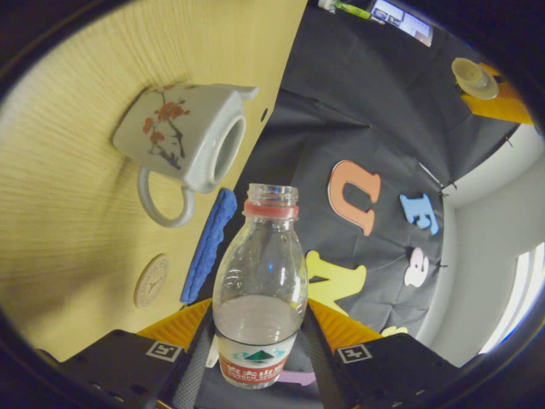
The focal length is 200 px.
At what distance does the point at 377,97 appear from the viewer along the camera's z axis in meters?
0.707

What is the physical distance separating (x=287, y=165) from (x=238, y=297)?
0.743 metres

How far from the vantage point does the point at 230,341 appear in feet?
0.307

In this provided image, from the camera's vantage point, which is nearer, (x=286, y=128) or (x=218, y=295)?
(x=218, y=295)

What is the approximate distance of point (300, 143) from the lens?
0.844 meters

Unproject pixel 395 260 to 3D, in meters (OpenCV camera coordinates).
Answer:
(0.629, 0.310, 0.809)

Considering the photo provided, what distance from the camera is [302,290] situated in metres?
0.106

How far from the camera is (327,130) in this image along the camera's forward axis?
0.898 metres

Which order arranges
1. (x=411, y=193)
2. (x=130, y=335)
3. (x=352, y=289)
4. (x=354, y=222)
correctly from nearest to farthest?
1. (x=130, y=335)
2. (x=352, y=289)
3. (x=354, y=222)
4. (x=411, y=193)

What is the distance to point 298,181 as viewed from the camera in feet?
2.572

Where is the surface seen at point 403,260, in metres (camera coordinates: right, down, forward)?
(0.700, 0.319, 0.825)

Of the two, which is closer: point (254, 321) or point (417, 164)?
point (254, 321)

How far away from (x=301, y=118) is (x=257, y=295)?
0.966 meters

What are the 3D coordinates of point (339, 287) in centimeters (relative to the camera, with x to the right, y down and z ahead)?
(27.3, 37.0, 68.8)

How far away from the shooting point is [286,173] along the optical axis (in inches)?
30.86

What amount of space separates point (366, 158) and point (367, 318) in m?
0.894

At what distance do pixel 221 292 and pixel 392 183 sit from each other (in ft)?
3.722

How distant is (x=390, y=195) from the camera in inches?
36.71

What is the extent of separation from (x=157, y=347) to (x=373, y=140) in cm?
120.4

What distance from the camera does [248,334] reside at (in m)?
0.092

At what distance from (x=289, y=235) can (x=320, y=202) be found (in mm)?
696

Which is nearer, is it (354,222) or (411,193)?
(354,222)

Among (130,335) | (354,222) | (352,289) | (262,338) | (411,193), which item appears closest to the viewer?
(130,335)
